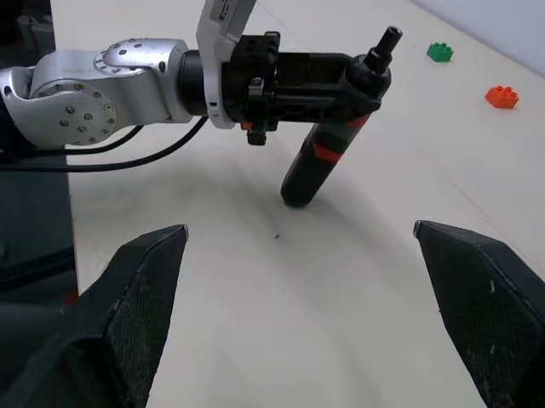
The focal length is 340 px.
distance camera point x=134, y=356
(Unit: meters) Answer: Around 0.065 m.
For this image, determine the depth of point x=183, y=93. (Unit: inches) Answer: I'd say 9.6 in.
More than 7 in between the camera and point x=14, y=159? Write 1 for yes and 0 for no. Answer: 1
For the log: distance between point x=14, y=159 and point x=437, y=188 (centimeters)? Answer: It comes to 40.3 cm.
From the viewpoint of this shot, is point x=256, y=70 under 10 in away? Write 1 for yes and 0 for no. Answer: 1
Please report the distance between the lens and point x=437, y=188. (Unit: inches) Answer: It's roughly 14.9 in from the lens.
